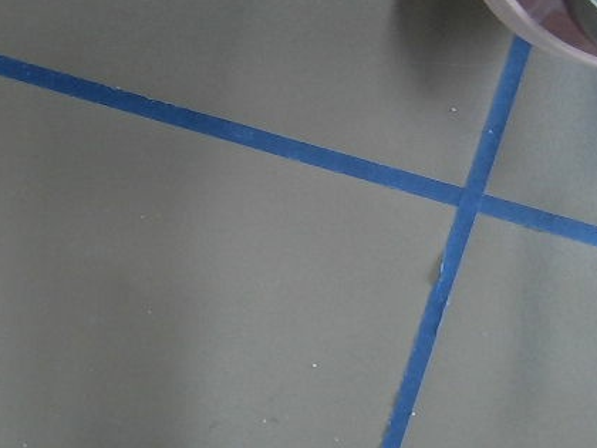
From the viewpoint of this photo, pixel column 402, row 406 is 35.2 centimeters away.
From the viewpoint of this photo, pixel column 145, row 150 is 32.6 centimeters away.
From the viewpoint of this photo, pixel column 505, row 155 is 34.0 centimeters away.
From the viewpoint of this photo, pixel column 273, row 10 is 32.2 centimeters away.
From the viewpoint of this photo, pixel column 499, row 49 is 33.3 centimeters away.
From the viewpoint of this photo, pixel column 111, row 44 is 31.8 centimeters away.
